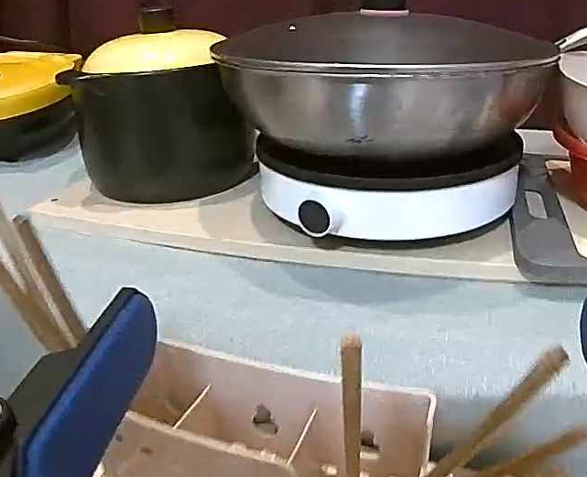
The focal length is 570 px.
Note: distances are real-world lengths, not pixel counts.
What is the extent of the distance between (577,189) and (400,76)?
251 mm

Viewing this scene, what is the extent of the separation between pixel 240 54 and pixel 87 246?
0.826ft

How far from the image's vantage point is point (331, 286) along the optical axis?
470 mm

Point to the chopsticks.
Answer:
(352, 430)

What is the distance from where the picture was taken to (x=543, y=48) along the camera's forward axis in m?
0.432

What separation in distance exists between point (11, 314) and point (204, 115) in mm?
297

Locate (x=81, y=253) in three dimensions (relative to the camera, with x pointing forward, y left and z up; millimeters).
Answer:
(543, 214, -21)

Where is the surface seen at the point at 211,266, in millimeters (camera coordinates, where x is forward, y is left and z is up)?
(508, 74, -27)

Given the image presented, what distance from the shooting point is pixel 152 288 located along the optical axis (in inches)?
19.75

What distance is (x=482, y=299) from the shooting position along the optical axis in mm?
434

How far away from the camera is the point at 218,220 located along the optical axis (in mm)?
570

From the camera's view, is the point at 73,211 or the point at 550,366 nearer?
the point at 550,366

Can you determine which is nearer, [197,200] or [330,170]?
[330,170]

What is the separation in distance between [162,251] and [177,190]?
99 mm

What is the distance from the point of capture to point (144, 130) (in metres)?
0.571

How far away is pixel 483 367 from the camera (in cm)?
39.1

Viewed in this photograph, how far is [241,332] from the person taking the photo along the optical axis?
0.454m

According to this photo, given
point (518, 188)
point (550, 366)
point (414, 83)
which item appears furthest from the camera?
point (518, 188)
